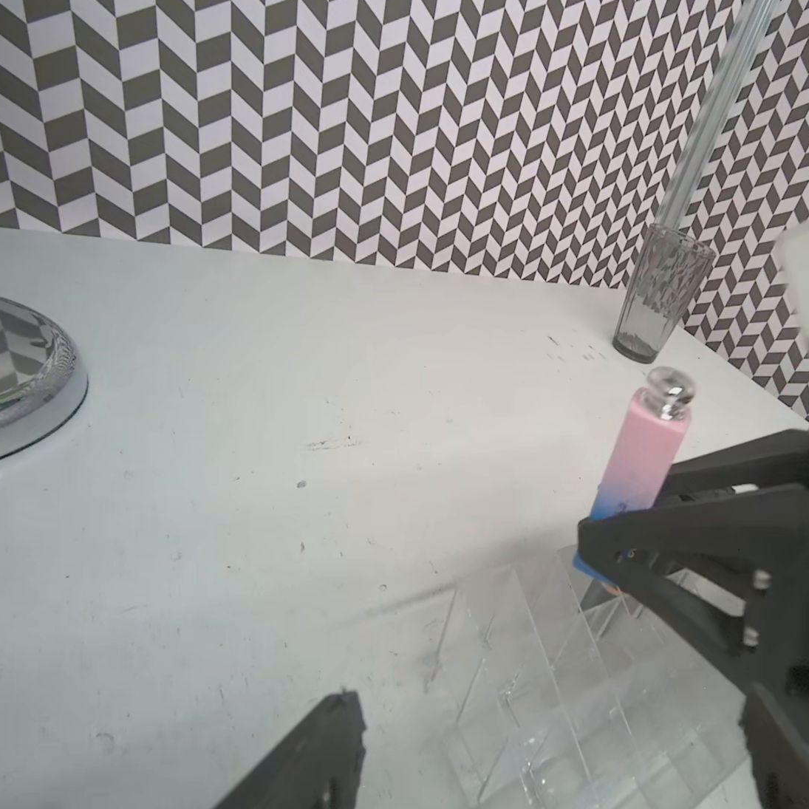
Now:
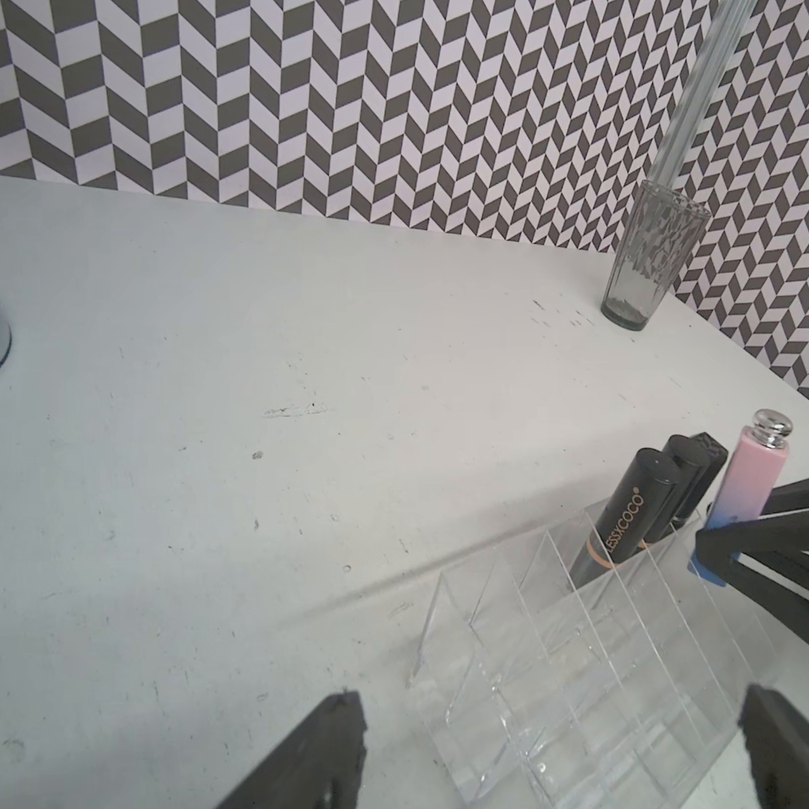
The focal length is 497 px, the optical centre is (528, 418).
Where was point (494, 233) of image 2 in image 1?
[510, 273]
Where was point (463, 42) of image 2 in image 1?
[482, 102]
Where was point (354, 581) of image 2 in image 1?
[390, 599]
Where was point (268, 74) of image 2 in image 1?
[307, 138]
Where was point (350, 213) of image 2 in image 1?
[377, 258]
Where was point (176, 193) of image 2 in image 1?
[221, 245]
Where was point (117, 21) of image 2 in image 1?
[178, 98]
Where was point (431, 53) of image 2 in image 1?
[452, 113]
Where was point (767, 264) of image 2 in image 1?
[773, 298]
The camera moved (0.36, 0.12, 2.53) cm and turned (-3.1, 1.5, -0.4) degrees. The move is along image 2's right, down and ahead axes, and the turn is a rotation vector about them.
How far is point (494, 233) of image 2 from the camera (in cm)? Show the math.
In image 1: (510, 273)
Lens distortion: small, but non-square pixels can throw off triangulation
Estimated depth ≈ 69.5 cm
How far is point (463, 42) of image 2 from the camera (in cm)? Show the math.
In image 1: (482, 102)
Lens distortion: small, but non-square pixels can throw off triangulation
Estimated depth ≈ 52.6 cm
